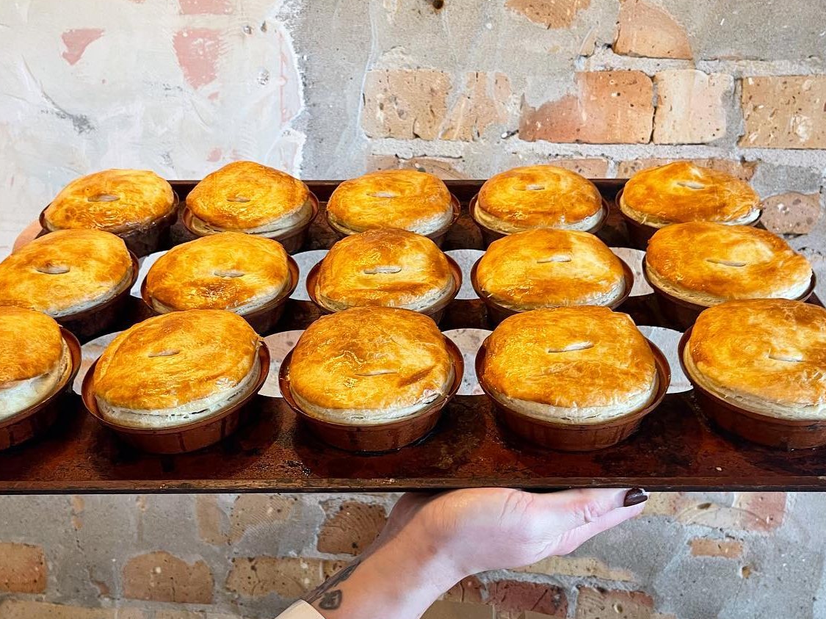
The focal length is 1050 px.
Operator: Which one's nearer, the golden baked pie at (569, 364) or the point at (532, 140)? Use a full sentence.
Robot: In the comparison between the golden baked pie at (569, 364) and the point at (532, 140), the closer to the camera is the golden baked pie at (569, 364).
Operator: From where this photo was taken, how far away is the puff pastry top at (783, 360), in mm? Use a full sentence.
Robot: The puff pastry top at (783, 360) appears at a camera distance of 682 mm.
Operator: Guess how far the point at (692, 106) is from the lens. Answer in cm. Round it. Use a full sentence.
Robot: In this image, the depth of the point at (692, 106) is roughly 96 cm.
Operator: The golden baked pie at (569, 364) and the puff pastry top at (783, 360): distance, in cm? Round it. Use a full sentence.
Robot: The estimated distance from the puff pastry top at (783, 360) to the golden baked pie at (569, 364) is 14 cm.
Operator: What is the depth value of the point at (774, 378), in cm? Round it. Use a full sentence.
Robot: The range from the camera to the point at (774, 378) is 67 cm.
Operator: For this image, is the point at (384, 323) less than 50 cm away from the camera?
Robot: no
